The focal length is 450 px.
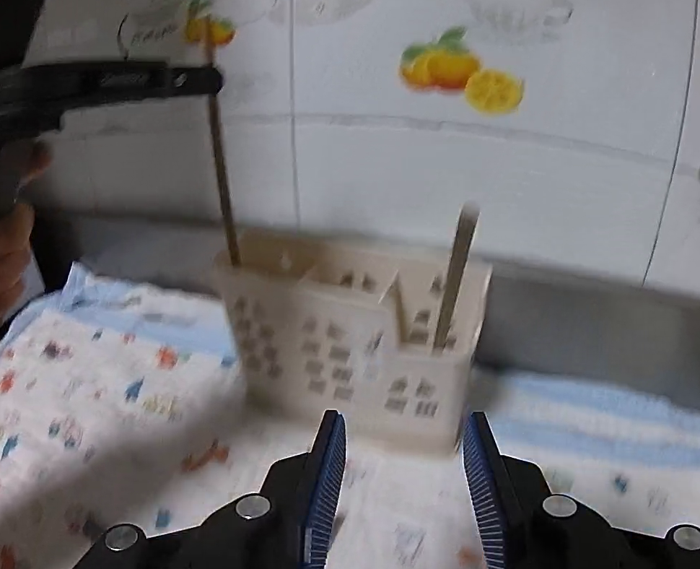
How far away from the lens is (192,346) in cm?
45.8

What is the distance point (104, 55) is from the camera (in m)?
0.426

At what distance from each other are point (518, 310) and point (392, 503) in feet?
0.648

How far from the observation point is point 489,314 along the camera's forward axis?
382 millimetres

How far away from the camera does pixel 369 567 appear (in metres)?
0.247

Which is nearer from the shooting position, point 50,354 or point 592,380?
point 592,380

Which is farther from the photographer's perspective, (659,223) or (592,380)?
(592,380)

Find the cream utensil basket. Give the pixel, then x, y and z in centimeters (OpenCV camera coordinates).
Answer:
(344, 350), at (-0.4, 4.4, 29.7)

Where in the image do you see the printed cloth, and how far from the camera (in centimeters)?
(63, 422), 36.0 centimeters

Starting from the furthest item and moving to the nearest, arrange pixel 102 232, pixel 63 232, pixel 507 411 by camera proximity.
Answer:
pixel 63 232 > pixel 102 232 > pixel 507 411

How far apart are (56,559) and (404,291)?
350mm

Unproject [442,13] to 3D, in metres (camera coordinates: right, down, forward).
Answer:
(0.065, -0.214, 0.296)

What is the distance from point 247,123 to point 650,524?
49.5 cm

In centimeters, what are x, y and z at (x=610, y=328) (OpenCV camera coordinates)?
(22.9, 3.6, 34.3)

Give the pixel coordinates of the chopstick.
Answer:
(223, 177)

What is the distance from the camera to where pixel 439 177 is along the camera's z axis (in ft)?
1.197

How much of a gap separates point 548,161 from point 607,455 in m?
0.249

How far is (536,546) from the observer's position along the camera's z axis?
0.066 m

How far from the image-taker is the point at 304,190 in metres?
0.420

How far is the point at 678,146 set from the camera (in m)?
0.268
